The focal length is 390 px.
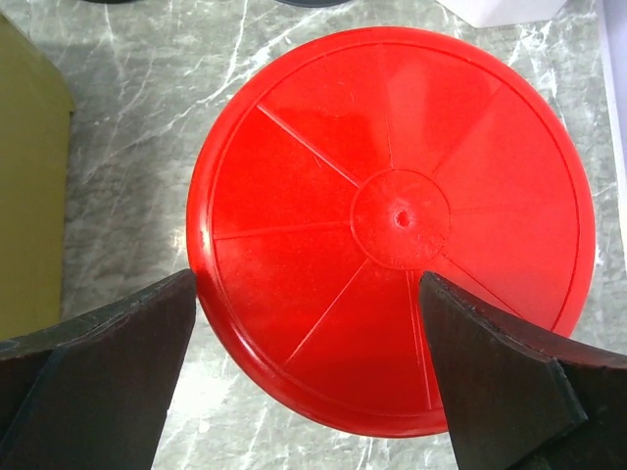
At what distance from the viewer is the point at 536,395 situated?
0.222 feet

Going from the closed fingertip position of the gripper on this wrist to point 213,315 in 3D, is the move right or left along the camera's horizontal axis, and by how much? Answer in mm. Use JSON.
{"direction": "left", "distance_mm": 37}

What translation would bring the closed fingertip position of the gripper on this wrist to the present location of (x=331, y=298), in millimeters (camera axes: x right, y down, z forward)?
(10, 8, 6)

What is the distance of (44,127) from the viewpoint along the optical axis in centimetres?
30.5

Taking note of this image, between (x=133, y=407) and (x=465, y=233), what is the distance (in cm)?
13.5

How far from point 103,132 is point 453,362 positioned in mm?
385

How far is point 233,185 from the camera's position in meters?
0.157

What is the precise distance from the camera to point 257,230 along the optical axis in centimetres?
15.6

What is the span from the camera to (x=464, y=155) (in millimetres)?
166

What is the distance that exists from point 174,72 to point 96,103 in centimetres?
8.1

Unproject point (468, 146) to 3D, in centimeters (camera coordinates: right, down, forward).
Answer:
(6.4, -3.8, 16.7)

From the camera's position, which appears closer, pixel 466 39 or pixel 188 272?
pixel 188 272

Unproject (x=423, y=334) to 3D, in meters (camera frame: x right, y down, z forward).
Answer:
(0.042, 0.041, 0.156)

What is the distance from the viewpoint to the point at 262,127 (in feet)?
0.527

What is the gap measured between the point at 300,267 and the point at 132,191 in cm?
27.7

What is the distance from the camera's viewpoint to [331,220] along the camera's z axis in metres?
0.159

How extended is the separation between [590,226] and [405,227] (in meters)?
0.082

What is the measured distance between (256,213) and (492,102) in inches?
4.50

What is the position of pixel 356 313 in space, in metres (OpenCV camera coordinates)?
(0.014, 0.033, 0.155)

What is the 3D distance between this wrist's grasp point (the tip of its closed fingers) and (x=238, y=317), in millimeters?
31

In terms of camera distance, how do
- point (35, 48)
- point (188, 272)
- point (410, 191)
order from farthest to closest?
point (35, 48) > point (410, 191) > point (188, 272)

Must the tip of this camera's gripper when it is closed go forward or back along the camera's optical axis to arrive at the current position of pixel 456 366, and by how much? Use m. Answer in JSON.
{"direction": "back", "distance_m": 0.041}

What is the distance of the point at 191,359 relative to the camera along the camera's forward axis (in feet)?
1.158

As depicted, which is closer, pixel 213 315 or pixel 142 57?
pixel 213 315

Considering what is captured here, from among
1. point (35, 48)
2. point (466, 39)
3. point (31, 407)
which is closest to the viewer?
point (31, 407)

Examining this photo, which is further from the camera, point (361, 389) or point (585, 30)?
point (585, 30)

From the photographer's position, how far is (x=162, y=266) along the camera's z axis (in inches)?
14.20
